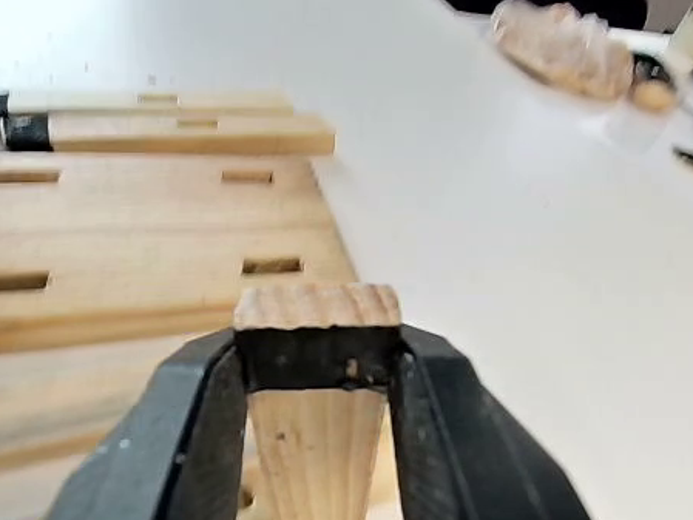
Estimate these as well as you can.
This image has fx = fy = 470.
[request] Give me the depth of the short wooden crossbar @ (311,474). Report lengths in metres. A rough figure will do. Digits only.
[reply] 0.11
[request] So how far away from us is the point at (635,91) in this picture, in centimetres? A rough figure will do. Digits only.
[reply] 58
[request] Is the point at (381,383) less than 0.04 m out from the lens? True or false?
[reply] False
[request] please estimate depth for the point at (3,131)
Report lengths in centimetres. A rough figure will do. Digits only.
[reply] 29
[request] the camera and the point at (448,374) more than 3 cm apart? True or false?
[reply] True
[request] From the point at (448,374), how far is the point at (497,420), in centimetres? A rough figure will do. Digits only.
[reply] 1
